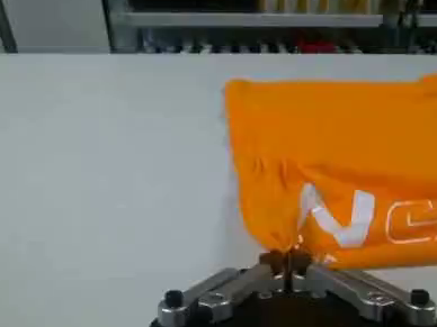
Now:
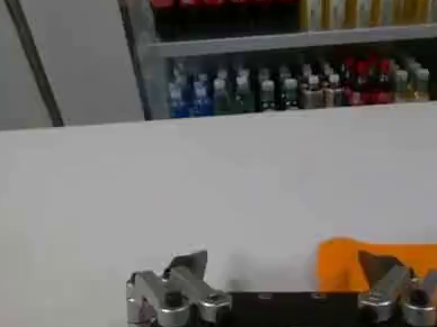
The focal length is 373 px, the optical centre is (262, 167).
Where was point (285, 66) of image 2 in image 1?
[245, 46]
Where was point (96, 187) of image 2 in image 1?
[91, 87]
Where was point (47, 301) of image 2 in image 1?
[67, 132]
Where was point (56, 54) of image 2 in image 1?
[27, 21]
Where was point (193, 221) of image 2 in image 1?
[161, 104]
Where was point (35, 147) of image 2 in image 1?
[38, 66]
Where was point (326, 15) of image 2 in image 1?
[281, 0]
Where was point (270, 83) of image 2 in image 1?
hidden
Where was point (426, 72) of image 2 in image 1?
hidden
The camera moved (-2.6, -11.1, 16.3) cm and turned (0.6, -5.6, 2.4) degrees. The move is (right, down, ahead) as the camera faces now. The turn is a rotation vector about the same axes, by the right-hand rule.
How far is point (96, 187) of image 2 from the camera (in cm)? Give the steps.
Same point in image 1: (91, 87)
Lens distortion: small
Corrected for the turn = (91, 87) rotated by (-0.6, 5.6, -2.4) degrees = (131, 100)
Disparity in y = 100 - 187 = -87 px
Pixels from centre = 100 - 167 = -67 px
Depth = (focal length * move down - pixels from centre * move ahead) / disparity = (373 * (-11.1) - (-67) * 16.3) / (-87) = (-4140.3 - (-1092.1)) / (-87) = -3048.2 / (-87) = 35.0 cm
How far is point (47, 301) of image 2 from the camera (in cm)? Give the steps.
Same point in image 1: (67, 132)
Lens distortion: small
Corrected for the turn = (67, 132) rotated by (-0.6, 5.6, -2.4) degrees = (110, 144)
Disparity in y = 144 - 301 = -157 px
Pixels from centre = 144 - 167 = -23 px
Depth = (focal length * move down - pixels from centre * move ahead) / disparity = (373 * (-11.1) - (-23) * 16.3) / (-157) = (-4140.3 - (-374.9)) / (-157) = -3765.4 / (-157) = 24.0 cm
